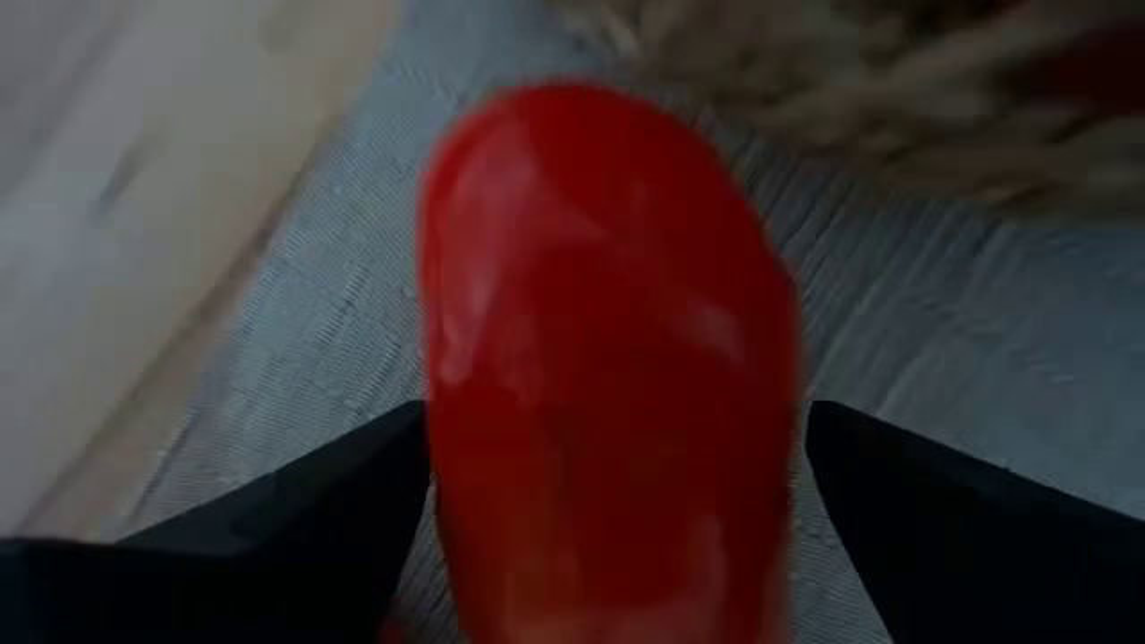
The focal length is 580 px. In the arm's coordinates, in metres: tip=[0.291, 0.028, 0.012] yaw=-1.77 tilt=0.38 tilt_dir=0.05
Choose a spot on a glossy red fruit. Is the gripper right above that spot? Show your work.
Glossy red fruit: at (609, 269)
Spot straight below the gripper: (629, 429)
Offset right in the picture ≈ -0.003 m
Offset up in the picture ≈ 0.028 m
Picture right, in the arm's axes = (cos(yaw), sin(yaw)) = (cos(-1.77), sin(-1.77)) = (-0.198, -0.980)
Picture up, in the arm's axes = (-sin(yaw), cos(yaw)) = (0.980, -0.198)
Move = offset right × picture right + offset up × picture up = -0.003 × (-0.198, -0.980) + 0.028 × (0.980, -0.198) = (0.028, -0.003) m
Goal = tip + move = (0.291, 0.028) + (0.028, -0.003) = (0.319, 0.025) m
Distance to move = √(0.028² + (-0.003)²) = 0.028 m
Lined up (within 0.02 m)? 0.028 ≥ 0.02, so no
